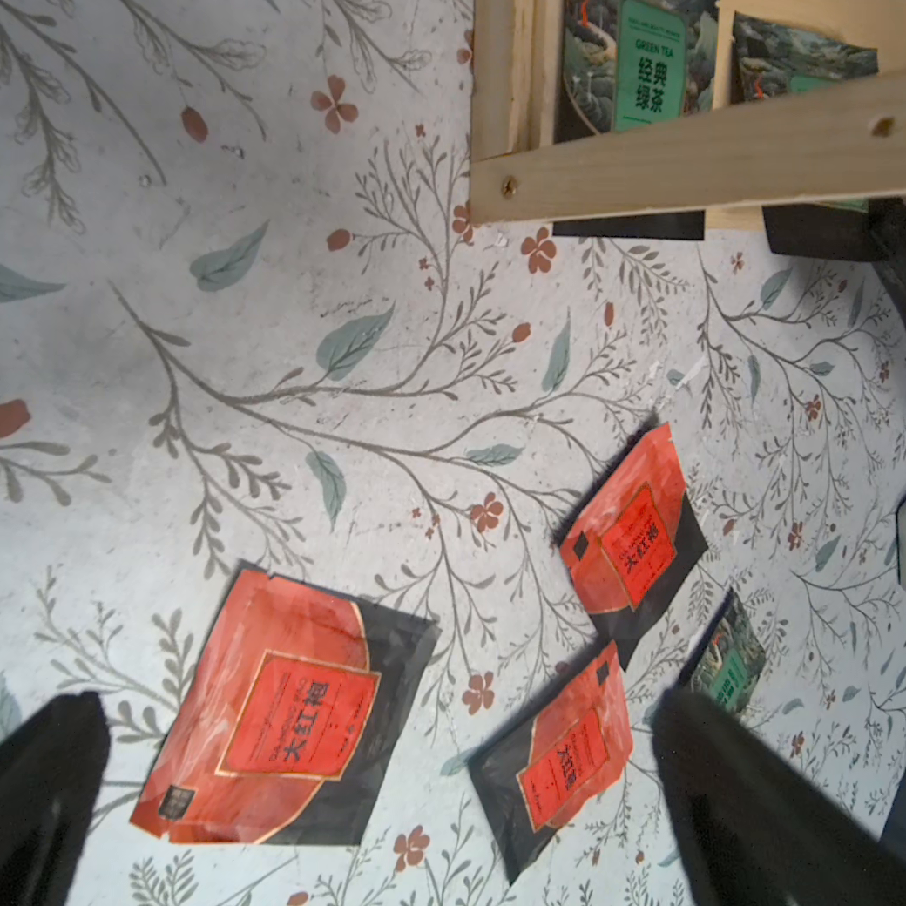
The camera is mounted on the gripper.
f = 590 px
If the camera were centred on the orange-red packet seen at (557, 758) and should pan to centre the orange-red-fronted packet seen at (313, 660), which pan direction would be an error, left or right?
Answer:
Right.
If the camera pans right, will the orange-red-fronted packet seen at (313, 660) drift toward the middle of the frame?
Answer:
No.
